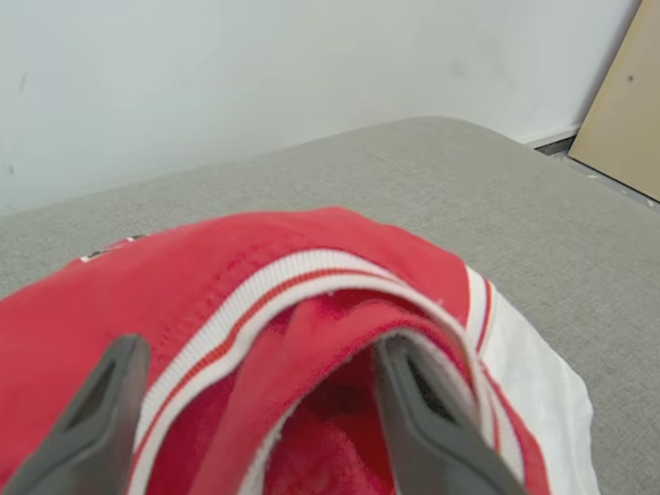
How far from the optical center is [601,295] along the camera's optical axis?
14.88 inches

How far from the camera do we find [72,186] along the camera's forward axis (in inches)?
24.11

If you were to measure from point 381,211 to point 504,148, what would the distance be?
0.216 m

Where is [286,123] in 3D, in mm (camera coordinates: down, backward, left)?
(-173, -794, 63)

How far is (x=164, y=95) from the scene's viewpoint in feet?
2.083

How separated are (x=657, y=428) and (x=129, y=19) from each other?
0.552m

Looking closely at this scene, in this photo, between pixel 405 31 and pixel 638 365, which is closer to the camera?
pixel 638 365

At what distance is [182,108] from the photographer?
2.164 ft

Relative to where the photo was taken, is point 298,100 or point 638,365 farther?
point 298,100

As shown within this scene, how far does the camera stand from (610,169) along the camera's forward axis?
1.376 meters

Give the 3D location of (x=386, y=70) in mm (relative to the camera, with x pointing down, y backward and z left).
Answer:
(-265, -871, -82)

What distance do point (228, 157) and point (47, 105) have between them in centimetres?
25.7

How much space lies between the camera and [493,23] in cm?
98.1

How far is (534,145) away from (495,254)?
1.027 meters

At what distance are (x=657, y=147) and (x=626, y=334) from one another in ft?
3.628

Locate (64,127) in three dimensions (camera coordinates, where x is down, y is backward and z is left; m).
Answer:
(-0.129, -0.571, 0.283)

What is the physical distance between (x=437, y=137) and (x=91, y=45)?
0.354 meters

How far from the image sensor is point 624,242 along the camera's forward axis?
1.471 feet

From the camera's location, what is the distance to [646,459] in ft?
0.930

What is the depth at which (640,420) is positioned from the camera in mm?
300
